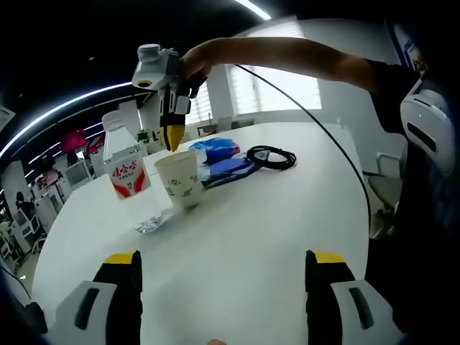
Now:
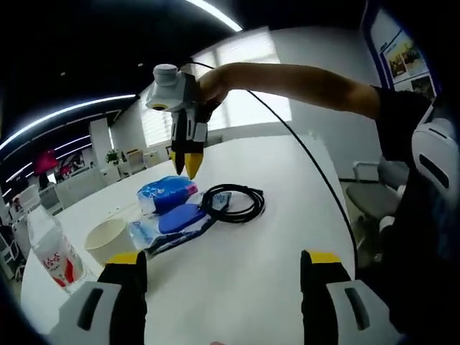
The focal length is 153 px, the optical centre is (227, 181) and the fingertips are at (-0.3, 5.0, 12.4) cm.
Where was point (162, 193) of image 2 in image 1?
[212, 148]
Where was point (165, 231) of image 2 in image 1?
[218, 172]
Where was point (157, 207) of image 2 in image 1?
[208, 157]
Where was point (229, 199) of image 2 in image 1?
[268, 155]
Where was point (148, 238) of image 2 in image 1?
[203, 177]
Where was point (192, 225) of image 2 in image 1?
[240, 170]
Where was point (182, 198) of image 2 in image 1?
[228, 154]
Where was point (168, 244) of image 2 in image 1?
[220, 180]
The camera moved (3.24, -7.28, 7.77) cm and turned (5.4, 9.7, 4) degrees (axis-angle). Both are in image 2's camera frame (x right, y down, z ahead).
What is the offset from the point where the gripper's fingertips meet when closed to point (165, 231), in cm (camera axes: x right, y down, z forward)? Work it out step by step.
Same point in image 1: (218, 172)
Lens distortion: too large to triangulate
Estimated depth ≈ 24.8 cm
Right of the camera ≈ -11.1 cm
Down from the camera ≈ 8.8 cm
Offset = (right, down, depth) − fingertips = (-11.1, 8.8, 24.8) − (-0.3, 5.0, 12.4) = (-10.8, 3.8, 12.4) cm
Between the fingers? no
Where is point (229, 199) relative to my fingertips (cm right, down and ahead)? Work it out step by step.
Same point in image 1: (268, 155)
Lens distortion: small
Corrected for the turn = (268, 155) rotated by (-5.4, -9.7, -4) degrees = (240, 168)
Disparity in y = 168 − 199 = -31 px
Pixels from centre = 168 − 181 = -13 px
Depth = (focal length × move down − pixels from centre × move ahead) / disparity = (153 × (-7.28) − (-13) × 7.77) / (-31) = (-1113.84 − (-101.01)) / (-31) = -1012.83 / (-31) = 32.7 cm
Right of the camera = (x − centre x) × depth / focal length = (229 − 227) × 32.7 / 153 = 0.4 cm
Down from the camera = (y − centre y) × depth / focal length = (199 − 181) × 32.7 / 153 = 3.8 cm
Offset = (right, down, depth) − fingertips = (0.4, 3.8, 32.7) − (-0.3, 5.0, 12.4) = (0.7, -1.2, 20.3) cm
Between the fingers? no
